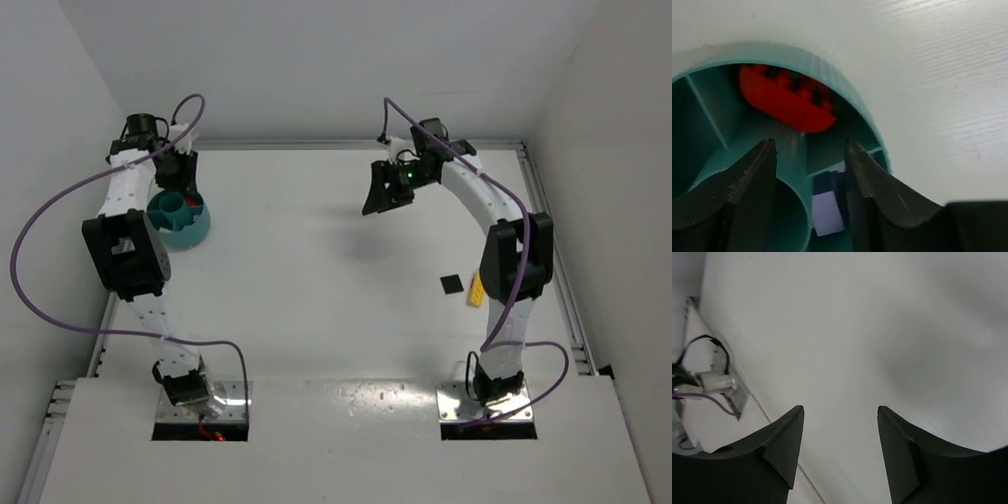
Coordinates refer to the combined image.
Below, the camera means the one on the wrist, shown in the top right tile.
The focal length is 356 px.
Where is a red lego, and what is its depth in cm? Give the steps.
Pixel: (787, 97)
Endpoints: (740, 70), (835, 121)
Size in the image = sqrt((835 - 740)^2 + (121 - 70)^2) = 108 px
True size ≈ 6.3 cm
Distance from the camera = focal length * true size / size in the image = 356 * 6.3 / 108 = 20.8 cm
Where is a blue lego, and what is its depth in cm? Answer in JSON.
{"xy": [829, 211], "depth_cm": 23.2}
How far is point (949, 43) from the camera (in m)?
0.260
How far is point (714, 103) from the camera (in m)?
0.184
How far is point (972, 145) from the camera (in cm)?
28.5
